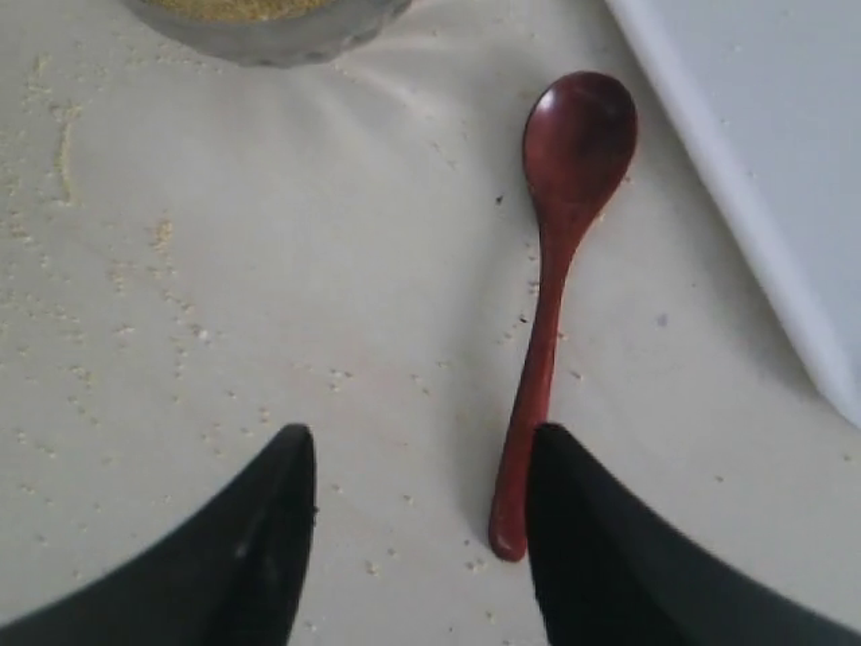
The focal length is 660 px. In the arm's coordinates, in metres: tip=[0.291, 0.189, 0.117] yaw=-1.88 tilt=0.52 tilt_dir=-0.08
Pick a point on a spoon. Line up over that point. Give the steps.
Spoon: at (581, 124)
Where the gripper would land: (462, 433)
Offset right in the picture ≈ 0.044 m
Offset up in the picture ≈ 0.115 m
Picture right, in the arm's axes = (cos(yaw), sin(yaw)) = (cos(-1.88), sin(-1.88)) = (-0.304, -0.953)
Picture up, in the arm's axes = (-sin(yaw), cos(yaw)) = (0.953, -0.304)
Move = offset right × picture right + offset up × picture up = 0.044 × (-0.304, -0.953) + 0.115 × (0.953, -0.304) = (0.096, -0.077) m
Goal = tip + move = (0.291, 0.189) + (0.096, -0.077) = (0.387, 0.112) m
Distance to move = √(0.096² + (-0.077)²) = 0.123 m
Lined up before moving (within 0.02 m)? 0.123 ≥ 0.02, so no
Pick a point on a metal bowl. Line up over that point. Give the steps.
Metal bowl: at (312, 37)
Where the gripper would land: (462, 433)
Offset right in the picture ≈ -0.046 m
Offset up in the picture ≈ 0.126 m
Picture right, in the arm's axes = (cos(yaw), sin(yaw)) = (cos(-1.88), sin(-1.88)) = (-0.304, -0.953)
Picture up, in the arm's axes = (-sin(yaw), cos(yaw)) = (0.953, -0.304)
Move = offset right × picture right + offset up × picture up = -0.046 × (-0.304, -0.953) + 0.126 × (0.953, -0.304) = (0.134, 0.006) m
Goal = tip + move = (0.291, 0.189) + (0.134, 0.006) = (0.425, 0.195) m
Distance to move = √(0.134² + 0.006²) = 0.134 m
Lined up before moving (within 0.02 m)? 0.134 ≥ 0.02, so no
